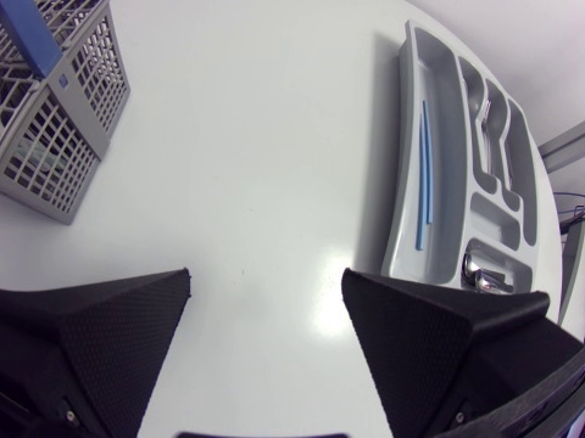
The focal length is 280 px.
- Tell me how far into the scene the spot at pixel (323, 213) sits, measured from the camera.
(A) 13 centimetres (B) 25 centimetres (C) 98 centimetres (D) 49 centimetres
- B
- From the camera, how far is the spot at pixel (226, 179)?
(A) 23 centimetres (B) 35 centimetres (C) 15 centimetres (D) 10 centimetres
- A
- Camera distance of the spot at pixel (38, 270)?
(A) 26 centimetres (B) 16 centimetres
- B
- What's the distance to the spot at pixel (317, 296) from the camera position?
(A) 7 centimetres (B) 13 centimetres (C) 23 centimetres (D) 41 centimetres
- C
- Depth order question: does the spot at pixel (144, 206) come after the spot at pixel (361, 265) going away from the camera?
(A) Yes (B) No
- B
